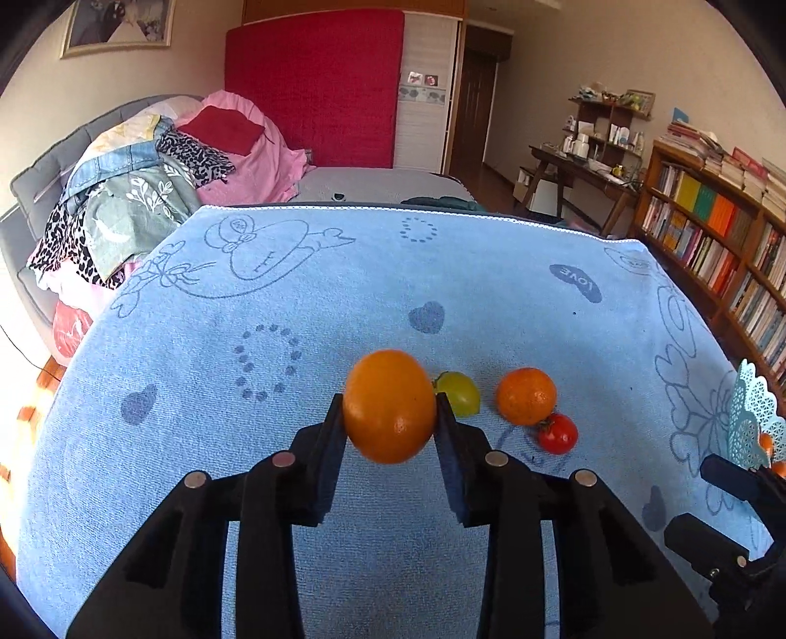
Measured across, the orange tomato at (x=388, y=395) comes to 34 mm.
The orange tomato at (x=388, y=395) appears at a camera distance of 101 mm.
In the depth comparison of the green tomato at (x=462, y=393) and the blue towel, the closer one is the green tomato.
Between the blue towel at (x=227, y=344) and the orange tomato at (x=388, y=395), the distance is 158 mm.
